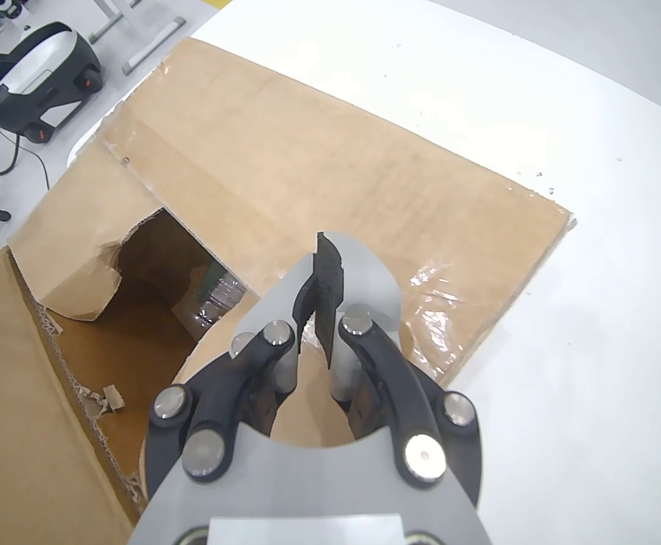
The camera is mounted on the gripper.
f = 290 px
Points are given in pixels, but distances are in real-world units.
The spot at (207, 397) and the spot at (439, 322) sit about 9.1 centimeters from each other.
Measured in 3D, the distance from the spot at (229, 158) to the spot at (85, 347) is 18.2 centimeters.
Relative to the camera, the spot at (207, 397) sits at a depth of 6.8 centimeters.
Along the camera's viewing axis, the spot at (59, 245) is 19.3 centimeters out.
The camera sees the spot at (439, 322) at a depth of 12.2 centimeters.
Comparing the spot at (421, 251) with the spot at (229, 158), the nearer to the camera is the spot at (421, 251).
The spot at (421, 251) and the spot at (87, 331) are 26.0 centimeters apart.
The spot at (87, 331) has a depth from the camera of 22.4 centimeters.
